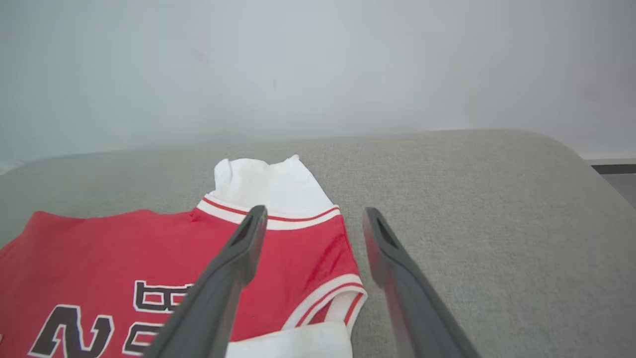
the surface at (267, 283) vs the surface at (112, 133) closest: surface at (267, 283)
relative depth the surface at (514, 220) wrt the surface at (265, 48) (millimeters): -253
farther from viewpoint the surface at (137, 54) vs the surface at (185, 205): surface at (137, 54)
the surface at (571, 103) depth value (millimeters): 525
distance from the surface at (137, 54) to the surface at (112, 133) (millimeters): 302
